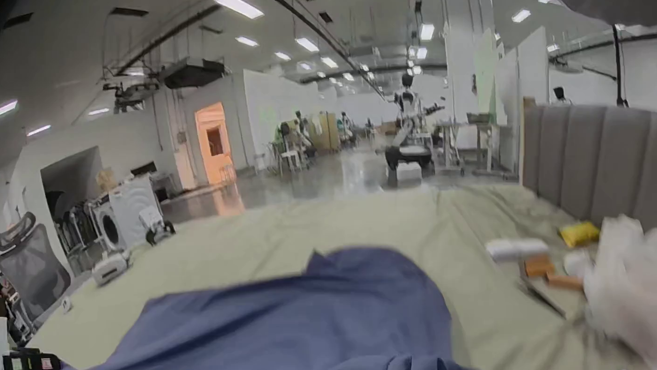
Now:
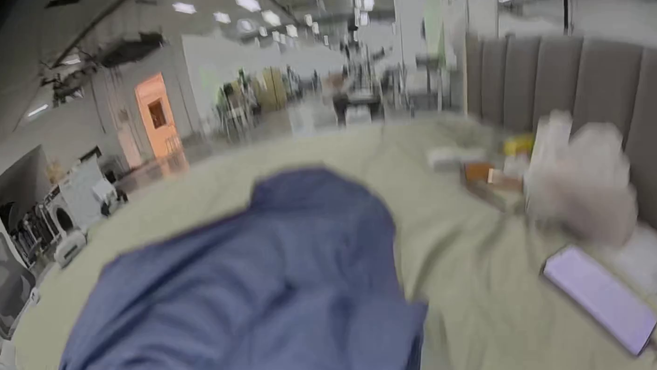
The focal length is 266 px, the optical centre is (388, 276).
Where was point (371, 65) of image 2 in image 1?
[423, 118]
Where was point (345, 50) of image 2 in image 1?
[399, 101]
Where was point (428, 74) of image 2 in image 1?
[478, 130]
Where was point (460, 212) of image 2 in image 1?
[519, 322]
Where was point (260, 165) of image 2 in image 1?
[316, 230]
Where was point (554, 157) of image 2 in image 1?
[619, 271]
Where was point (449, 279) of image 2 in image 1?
out of view
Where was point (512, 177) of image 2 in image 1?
[573, 280]
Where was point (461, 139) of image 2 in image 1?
[518, 216]
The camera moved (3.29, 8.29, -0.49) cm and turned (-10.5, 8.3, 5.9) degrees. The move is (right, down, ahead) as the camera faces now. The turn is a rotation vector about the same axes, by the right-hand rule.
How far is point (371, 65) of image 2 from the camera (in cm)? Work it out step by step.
Same point in image 1: (423, 118)
Lens distortion: too large to triangulate
Estimated depth ~ 319.5 cm
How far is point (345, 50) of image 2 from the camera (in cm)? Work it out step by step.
Same point in image 1: (399, 101)
Lens distortion: too large to triangulate
Estimated depth ~ 289.4 cm
